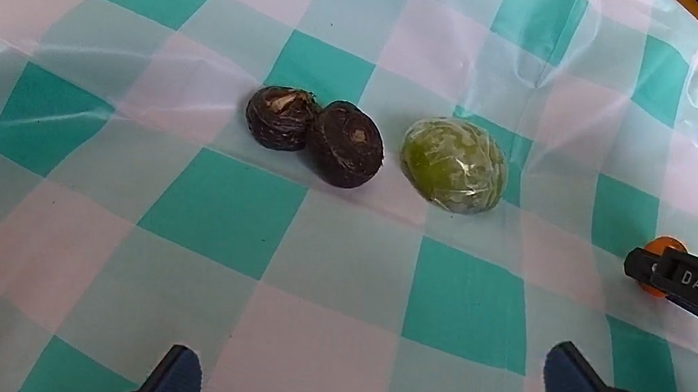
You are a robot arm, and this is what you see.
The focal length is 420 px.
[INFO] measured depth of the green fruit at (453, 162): 0.208 m.
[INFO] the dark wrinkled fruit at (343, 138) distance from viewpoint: 0.193 m.
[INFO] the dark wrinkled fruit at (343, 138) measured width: 0.039 m.
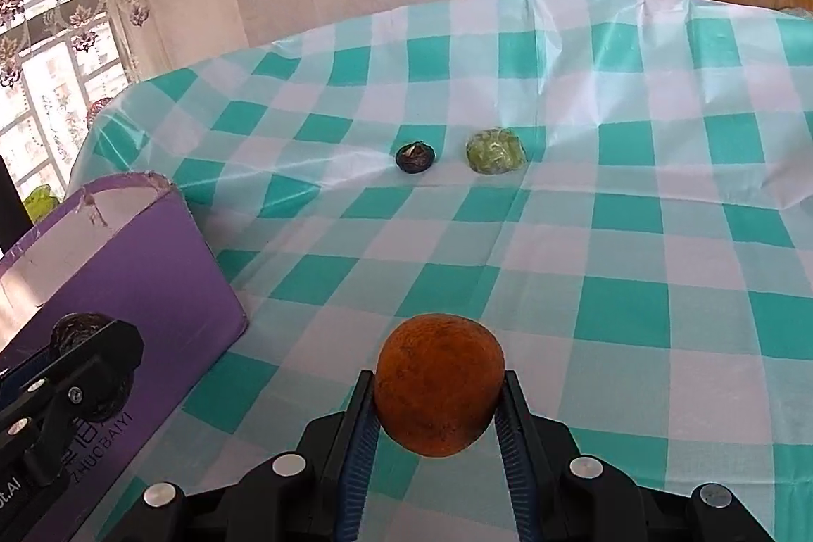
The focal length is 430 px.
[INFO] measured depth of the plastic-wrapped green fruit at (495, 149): 0.403 m.
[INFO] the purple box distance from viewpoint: 0.199 m.
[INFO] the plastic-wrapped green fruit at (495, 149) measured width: 0.056 m.
